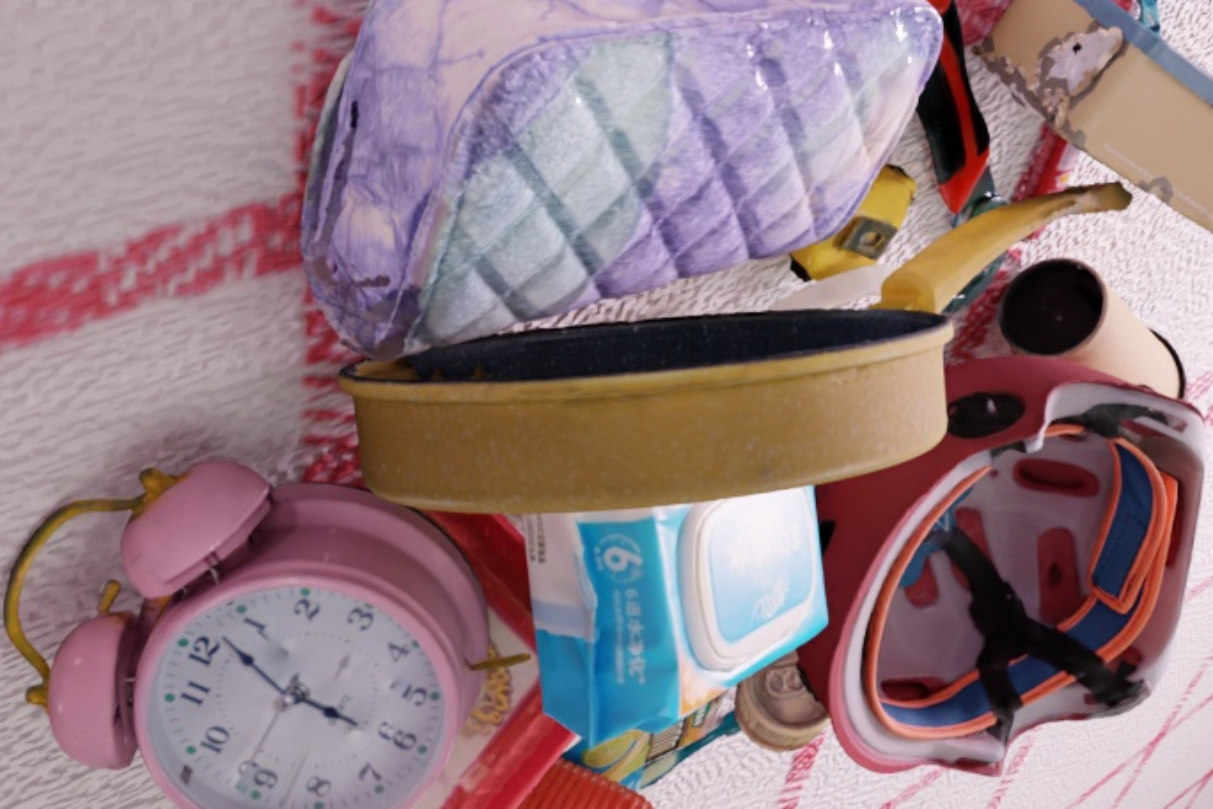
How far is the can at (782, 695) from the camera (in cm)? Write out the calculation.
Edges: (758, 671), (799, 749)
Physical span ≈ 5.1 cm
Apparent span = √((799 − 758)² + (749 − 671)²) = 88 px
Focal length ≈ 1630 px
Distance = focal length × physical span / apparent span = 1630 × 5.1 / 88 = 94.5 cm
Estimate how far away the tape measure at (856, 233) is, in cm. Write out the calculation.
Edges: (805, 280), (912, 177)
Physical span ≈ 6.4 cm
Apparent span = √((912 − 805)² + (280 − 177)²) = 149 px
Distance = focal length × physical span / apparent span = 1630 × 6.4 / 149 = 70.0 cm
